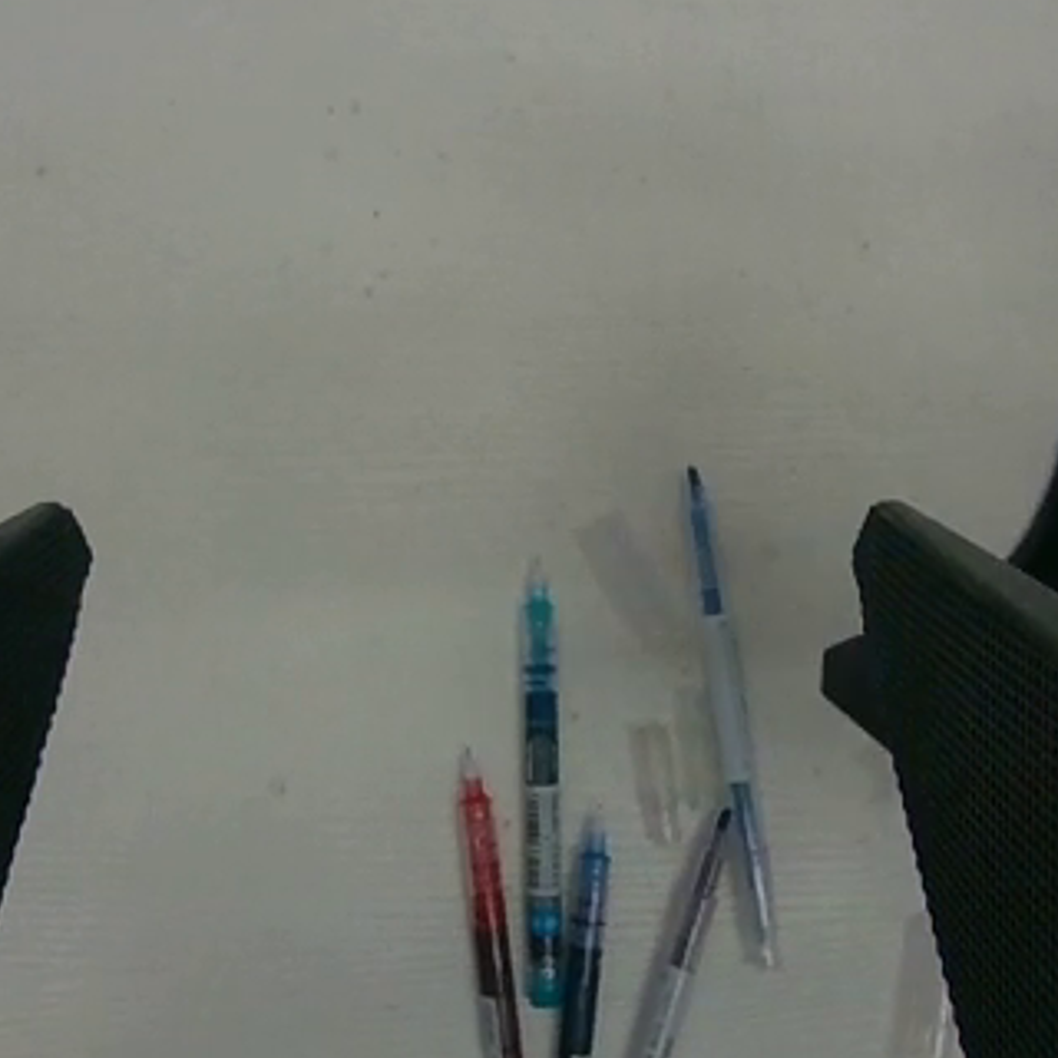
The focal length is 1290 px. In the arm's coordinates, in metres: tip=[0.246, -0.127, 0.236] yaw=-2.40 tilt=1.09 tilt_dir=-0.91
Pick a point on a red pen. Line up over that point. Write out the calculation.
Red pen: at (481, 841)
Where the gripper would land: (357, 656)
Error right in the picture ≈ 0.035 m
Error up in the picture ≈ -0.050 m
Picture right, in the arm's axes = (cos(yaw), sin(yaw)) = (cos(-2.40), sin(-2.40)) = (-0.737, -0.675)
Picture up, in the arm's axes = (-sin(yaw), cos(yaw)) = (0.675, -0.737)
Move = error right × picture right + error up × picture up = 0.035 × (-0.737, -0.675) + (-0.050) × (0.675, -0.737) = (-0.060, 0.013) m
Goal = tip + move = (0.246, -0.127) + (-0.060, 0.013) = (0.186, -0.114) m
Distance to move = √((-0.060)² + 0.013²) = 0.061 m
Already lined up (within 0.02 m)? 0.061 ≥ 0.02, so no
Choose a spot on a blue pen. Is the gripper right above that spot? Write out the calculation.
Blue pen: at (540, 616)
Where the gripper would land: (357, 656)
Error right in the picture ≈ 0.053 m
Error up in the picture ≈ 0.012 m
Picture right, in the arm's axes = (cos(yaw), sin(yaw)) = (cos(-2.40), sin(-2.40)) = (-0.737, -0.675)
Picture up, in the arm's axes = (-sin(yaw), cos(yaw)) = (0.675, -0.737)
Move = error right × picture right + error up × picture up = 0.053 × (-0.737, -0.675) + 0.012 × (0.675, -0.737) = (-0.031, -0.045) m
Goal = tip + move = (0.246, -0.127) + (-0.031, -0.045) = (0.215, -0.172) m
Distance to move = √((-0.031)² + (-0.045)²) = 0.055 m
Lined up (within 0.02 m)? 0.055 ≥ 0.02, so no
